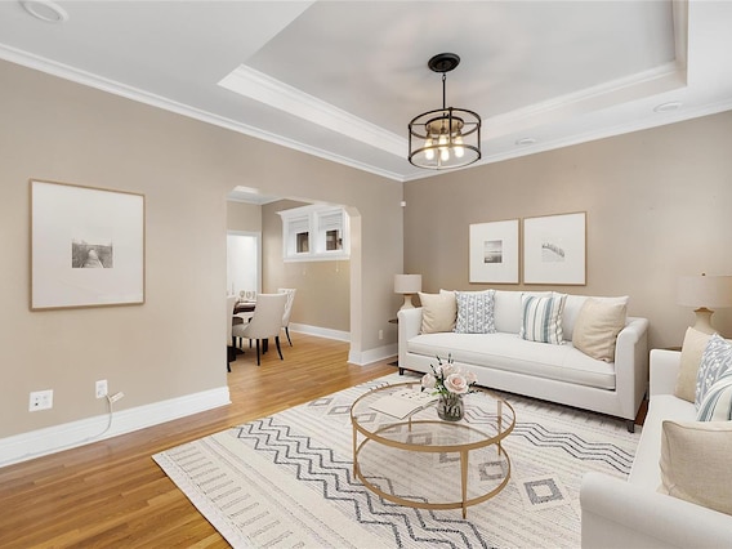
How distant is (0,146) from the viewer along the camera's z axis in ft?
7.68

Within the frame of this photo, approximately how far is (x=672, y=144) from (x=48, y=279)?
5.21 m

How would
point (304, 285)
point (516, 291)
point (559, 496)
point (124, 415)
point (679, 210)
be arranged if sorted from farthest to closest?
point (304, 285), point (516, 291), point (679, 210), point (124, 415), point (559, 496)

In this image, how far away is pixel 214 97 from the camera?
2981 mm

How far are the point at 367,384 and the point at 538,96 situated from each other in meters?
3.29

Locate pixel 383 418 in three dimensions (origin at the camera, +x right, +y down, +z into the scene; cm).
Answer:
(11, 92, 234)

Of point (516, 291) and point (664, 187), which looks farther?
point (516, 291)

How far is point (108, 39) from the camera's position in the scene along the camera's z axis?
227 cm

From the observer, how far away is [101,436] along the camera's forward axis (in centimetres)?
269

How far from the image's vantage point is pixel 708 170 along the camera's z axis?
10.4 ft

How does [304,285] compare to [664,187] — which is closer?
[664,187]

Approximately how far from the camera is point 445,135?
292 centimetres

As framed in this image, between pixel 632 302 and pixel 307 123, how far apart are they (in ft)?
11.9

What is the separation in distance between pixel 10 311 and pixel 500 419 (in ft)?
10.5

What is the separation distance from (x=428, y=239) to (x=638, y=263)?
2437 mm

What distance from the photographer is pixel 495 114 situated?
380 centimetres

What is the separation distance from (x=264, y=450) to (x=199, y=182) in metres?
2.31

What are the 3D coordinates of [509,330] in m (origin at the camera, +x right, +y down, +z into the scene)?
(1.59, 0.62, 4.04)

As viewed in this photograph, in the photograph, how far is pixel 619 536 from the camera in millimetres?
991

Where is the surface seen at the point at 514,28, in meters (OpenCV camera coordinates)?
(0.99, -1.63, 2.43)

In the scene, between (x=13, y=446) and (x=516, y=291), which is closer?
(x=13, y=446)

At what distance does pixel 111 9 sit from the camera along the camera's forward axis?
2020 mm

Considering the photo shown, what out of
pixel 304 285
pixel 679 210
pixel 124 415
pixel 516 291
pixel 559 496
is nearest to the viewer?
pixel 559 496
